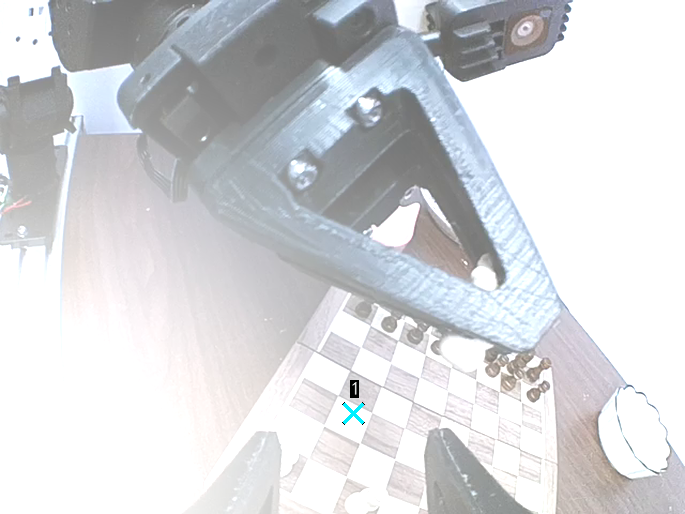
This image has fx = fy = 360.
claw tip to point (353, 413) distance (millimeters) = 187
